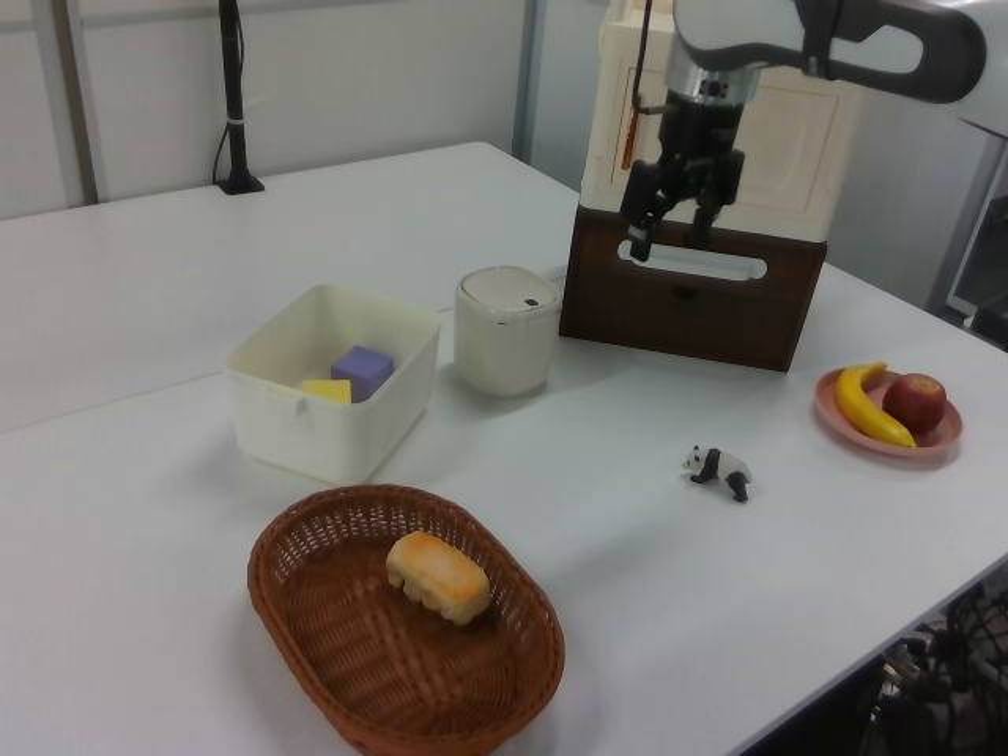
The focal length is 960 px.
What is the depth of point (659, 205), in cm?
95.2
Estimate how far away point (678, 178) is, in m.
0.94
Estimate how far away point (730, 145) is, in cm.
92.7
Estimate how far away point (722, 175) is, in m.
1.01
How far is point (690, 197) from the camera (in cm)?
97.3
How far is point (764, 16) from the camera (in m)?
0.71
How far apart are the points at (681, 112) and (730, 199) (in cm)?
13.5
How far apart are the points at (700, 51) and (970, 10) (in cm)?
20.3
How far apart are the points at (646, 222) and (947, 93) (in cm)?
35.4
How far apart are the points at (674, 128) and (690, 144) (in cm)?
2.2
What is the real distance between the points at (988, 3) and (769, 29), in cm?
14.7
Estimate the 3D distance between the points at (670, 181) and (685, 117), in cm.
6.5
